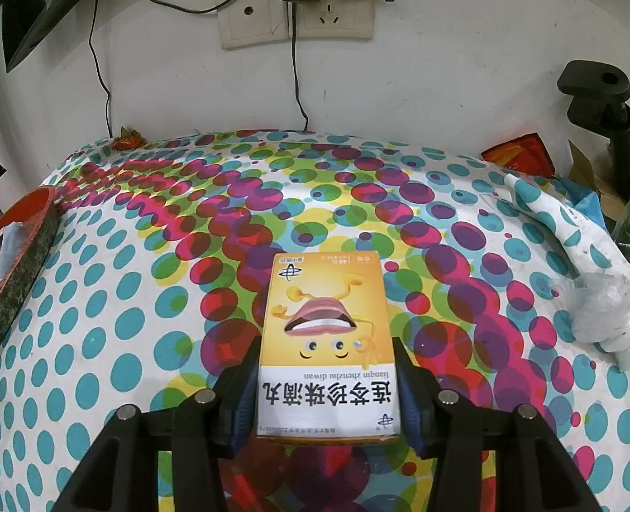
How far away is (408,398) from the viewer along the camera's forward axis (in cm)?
7.6

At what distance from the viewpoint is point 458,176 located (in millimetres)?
232

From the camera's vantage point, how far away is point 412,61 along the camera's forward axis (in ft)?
0.70

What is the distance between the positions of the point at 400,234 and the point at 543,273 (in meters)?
0.11

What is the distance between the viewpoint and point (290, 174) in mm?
244

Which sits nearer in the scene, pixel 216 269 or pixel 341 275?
pixel 341 275

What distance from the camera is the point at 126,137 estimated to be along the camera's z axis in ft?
1.19

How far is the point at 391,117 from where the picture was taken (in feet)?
0.88

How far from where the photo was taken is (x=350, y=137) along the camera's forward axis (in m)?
0.29

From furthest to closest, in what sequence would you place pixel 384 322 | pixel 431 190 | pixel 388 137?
1. pixel 388 137
2. pixel 431 190
3. pixel 384 322

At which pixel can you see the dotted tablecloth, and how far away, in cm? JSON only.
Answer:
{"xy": [104, 318], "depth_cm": 14.9}

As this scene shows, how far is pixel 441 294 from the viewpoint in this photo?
5.78 inches

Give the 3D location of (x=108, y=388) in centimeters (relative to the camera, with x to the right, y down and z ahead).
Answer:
(-12.2, 7.5, 11.5)

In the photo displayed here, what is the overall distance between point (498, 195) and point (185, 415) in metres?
0.27

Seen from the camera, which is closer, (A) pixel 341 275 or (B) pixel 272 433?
(B) pixel 272 433

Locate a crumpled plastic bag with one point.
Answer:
[607, 313]

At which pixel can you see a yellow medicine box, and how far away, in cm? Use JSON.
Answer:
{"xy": [326, 341], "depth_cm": 10.2}

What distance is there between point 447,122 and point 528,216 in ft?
0.43

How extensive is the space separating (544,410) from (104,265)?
1.037ft

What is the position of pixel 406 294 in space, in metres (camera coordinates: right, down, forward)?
(0.051, 0.021, 0.149)

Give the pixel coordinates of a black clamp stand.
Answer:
(603, 100)
